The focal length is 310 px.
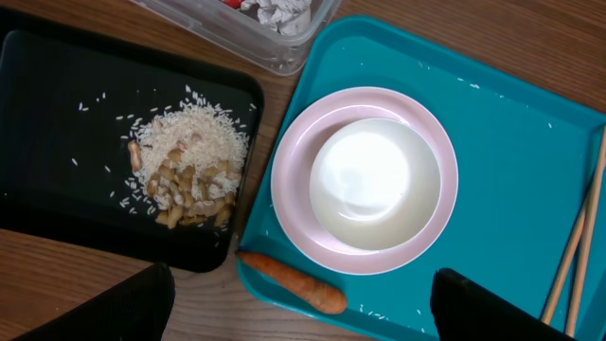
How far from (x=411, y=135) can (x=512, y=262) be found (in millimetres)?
191

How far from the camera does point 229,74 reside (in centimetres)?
29.1

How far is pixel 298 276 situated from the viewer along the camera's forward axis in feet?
0.999

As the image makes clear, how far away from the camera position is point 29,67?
0.965 feet

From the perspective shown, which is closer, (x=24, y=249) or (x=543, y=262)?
(x=24, y=249)

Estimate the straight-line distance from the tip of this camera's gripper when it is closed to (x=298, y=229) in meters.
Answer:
0.212

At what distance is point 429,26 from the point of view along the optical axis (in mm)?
314

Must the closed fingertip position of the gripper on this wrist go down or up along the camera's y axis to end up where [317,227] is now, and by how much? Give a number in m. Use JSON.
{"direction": "down", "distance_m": 0.023}

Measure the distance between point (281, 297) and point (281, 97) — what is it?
0.206 meters

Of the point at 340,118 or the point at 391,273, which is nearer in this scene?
the point at 340,118

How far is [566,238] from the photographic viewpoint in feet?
1.115

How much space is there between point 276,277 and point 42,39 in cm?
32.1

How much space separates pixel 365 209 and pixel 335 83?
132 millimetres

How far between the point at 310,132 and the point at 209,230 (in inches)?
5.69

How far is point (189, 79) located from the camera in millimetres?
303

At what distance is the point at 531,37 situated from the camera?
1.053ft

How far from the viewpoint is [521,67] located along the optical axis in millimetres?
323

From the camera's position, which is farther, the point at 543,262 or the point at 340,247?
the point at 543,262

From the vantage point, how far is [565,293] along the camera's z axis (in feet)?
1.132

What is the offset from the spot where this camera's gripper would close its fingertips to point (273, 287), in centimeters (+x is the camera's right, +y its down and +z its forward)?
(-3.2, 8.8, 22.8)

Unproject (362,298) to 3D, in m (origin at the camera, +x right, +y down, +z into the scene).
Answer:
(0.063, 0.139, 0.334)

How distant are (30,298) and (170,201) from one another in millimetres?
183

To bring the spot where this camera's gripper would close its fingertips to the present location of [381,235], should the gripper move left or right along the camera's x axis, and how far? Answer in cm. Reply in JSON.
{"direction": "right", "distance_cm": 7.8}

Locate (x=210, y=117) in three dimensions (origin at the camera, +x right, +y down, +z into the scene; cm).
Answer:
(-9.3, -5.3, 30.5)

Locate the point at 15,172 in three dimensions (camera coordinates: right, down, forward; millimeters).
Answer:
(-286, 1, 302)
